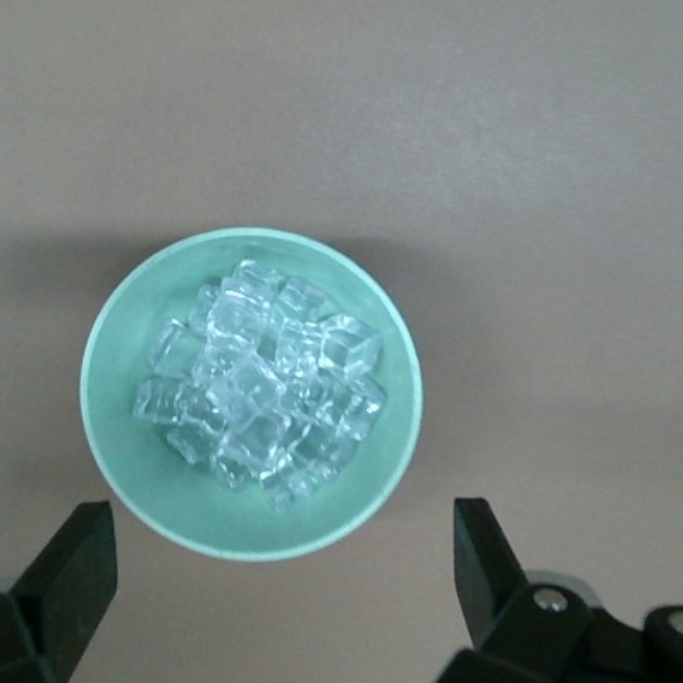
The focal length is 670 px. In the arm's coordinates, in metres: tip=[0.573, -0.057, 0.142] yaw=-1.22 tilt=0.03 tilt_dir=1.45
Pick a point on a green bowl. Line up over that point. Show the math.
Green bowl: at (176, 498)
Going straight down, the gripper lands at: (308, 385)
Offset right in the picture ~ -0.058 m
Offset up in the picture ~ -0.048 m
Picture right, in the arm's axes = (cos(yaw), sin(yaw)) = (cos(-1.22), sin(-1.22)) = (0.344, -0.939)
Picture up, in the arm's axes = (-sin(yaw), cos(yaw)) = (0.939, 0.344)
Move = offset right * picture right + offset up * picture up = -0.058 * (0.344, -0.939) + (-0.048) * (0.939, 0.344) = (-0.065, 0.038) m
New position = tip + move = (0.573, -0.057) + (-0.065, 0.038) = (0.508, -0.019) m
Distance to move = sqrt((-0.065)**2 + 0.038**2) = 0.075 m
Lined up already (within 0.02 m)? 0.075 >= 0.02, so no
